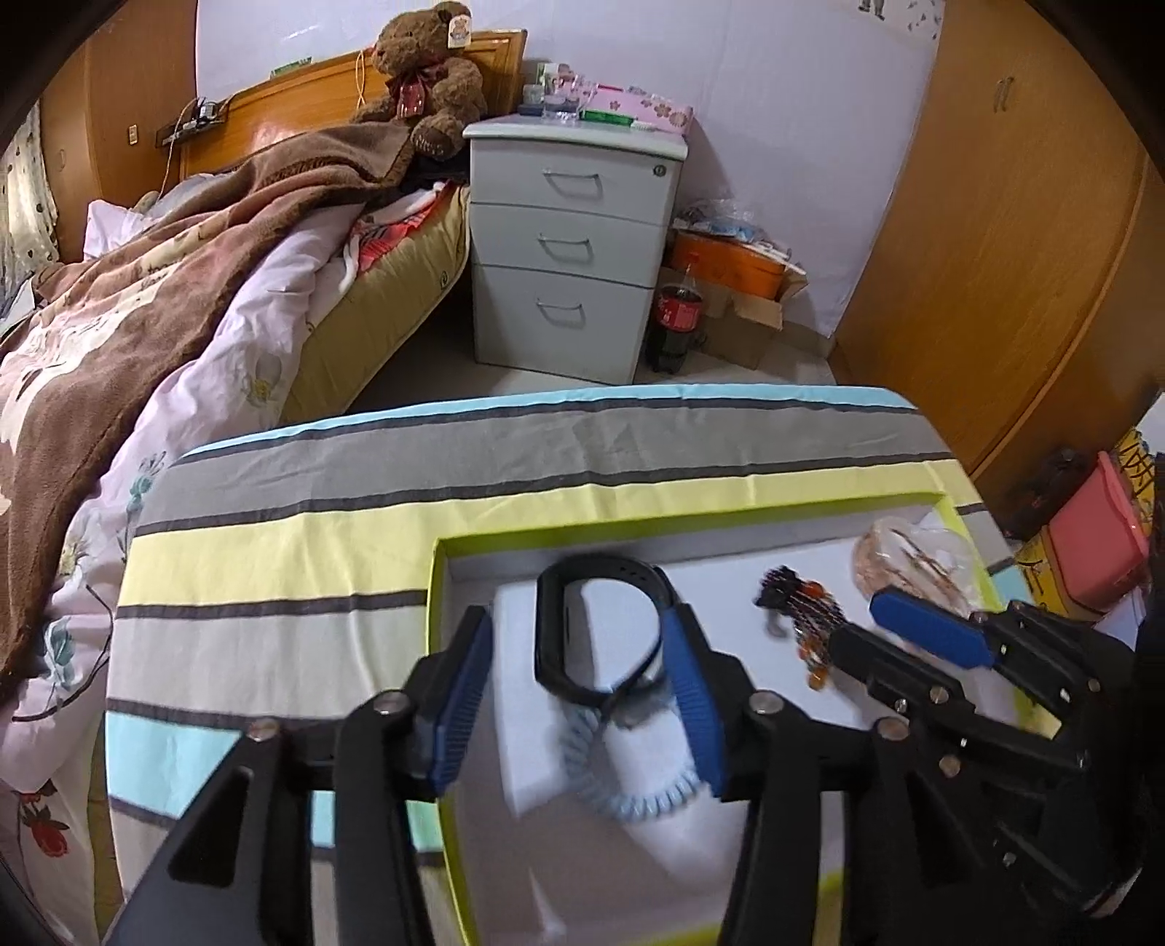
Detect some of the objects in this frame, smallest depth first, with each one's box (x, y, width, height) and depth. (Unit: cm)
white box with green rim: [428, 492, 592, 454], 11.6 cm
light blue coiled bracelet: [562, 705, 140, 118], 14.4 cm
brown beaded hair clip: [754, 567, 91, 123], 16.9 cm
clear plastic bag: [853, 517, 131, 100], 17.0 cm
gray drawer cabinet: [465, 116, 222, 267], 73.3 cm
orange box: [667, 232, 119, 67], 94.0 cm
cola bottle: [644, 264, 59, 110], 95.3 cm
clear plastic bag: [676, 198, 91, 45], 96.7 cm

